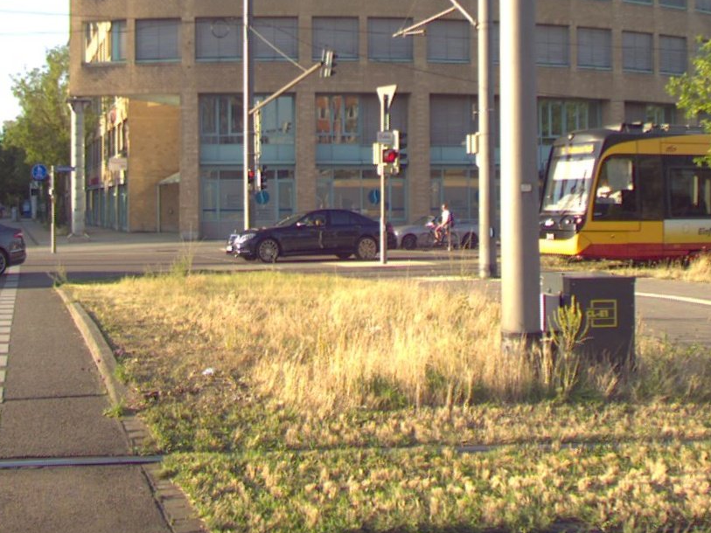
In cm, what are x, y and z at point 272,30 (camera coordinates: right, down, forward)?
(-393, -1081, 4016)

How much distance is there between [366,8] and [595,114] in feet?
46.6

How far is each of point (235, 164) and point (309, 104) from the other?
4.42 meters

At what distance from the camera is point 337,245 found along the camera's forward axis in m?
25.4

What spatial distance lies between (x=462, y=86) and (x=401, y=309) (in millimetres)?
32911

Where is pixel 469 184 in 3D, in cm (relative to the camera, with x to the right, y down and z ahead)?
(539, -390, 4347)

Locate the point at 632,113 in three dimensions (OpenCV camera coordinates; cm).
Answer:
(1429, -786, 4740)

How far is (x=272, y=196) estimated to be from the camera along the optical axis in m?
41.3

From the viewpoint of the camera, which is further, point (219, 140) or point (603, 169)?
point (219, 140)

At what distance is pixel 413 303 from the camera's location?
11596 millimetres

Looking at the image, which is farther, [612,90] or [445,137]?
[612,90]

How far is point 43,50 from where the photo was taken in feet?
158

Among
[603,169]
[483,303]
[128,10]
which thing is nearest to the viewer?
[483,303]

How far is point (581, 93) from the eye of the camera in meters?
44.8

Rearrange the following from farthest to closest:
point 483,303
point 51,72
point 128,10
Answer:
point 51,72
point 128,10
point 483,303

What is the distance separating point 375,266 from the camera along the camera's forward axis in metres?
23.0

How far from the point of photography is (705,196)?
2571 cm

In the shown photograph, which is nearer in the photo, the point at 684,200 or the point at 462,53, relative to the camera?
the point at 684,200

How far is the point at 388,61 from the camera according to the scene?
41224 mm

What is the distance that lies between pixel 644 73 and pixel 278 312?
40.1m

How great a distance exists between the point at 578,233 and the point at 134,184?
1351 inches

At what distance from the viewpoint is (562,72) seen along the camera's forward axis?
44243 millimetres

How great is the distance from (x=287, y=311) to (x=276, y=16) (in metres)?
31.4
